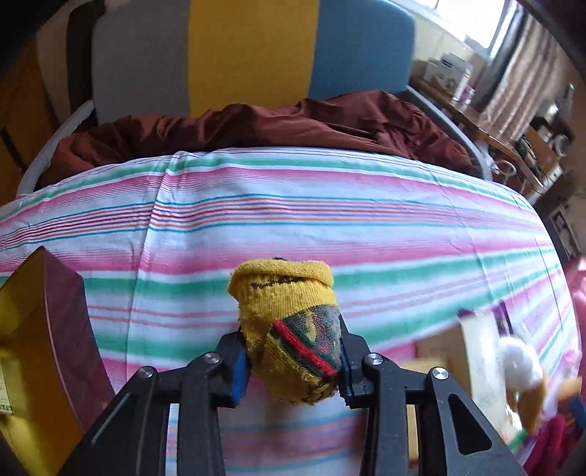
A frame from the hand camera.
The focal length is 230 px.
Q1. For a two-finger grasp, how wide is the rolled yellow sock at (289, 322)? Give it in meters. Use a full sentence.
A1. The rolled yellow sock at (289, 322) measures 0.041 m across.

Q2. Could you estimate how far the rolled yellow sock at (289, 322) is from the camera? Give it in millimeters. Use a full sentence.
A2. Measured from the camera, the rolled yellow sock at (289, 322) is 83 mm away.

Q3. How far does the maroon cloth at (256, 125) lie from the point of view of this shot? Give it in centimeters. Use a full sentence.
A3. From the viewpoint of this photo, the maroon cloth at (256, 125) is 22.6 cm away.

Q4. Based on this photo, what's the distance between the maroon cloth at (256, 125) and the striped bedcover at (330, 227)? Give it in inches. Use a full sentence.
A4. Measured in 3D, the distance from the maroon cloth at (256, 125) to the striped bedcover at (330, 227) is 5.9 in.

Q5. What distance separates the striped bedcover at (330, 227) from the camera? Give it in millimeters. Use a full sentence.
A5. From the lens, the striped bedcover at (330, 227) is about 191 mm away.

